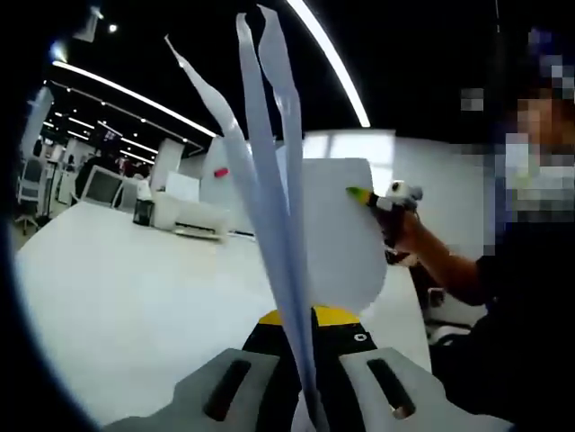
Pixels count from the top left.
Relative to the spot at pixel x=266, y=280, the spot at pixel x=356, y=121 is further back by 2.60 meters.
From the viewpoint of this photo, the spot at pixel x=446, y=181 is 2.05 meters away.
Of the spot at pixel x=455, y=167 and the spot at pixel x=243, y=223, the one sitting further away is the spot at pixel x=455, y=167.
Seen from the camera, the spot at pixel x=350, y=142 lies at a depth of 2.94 meters.
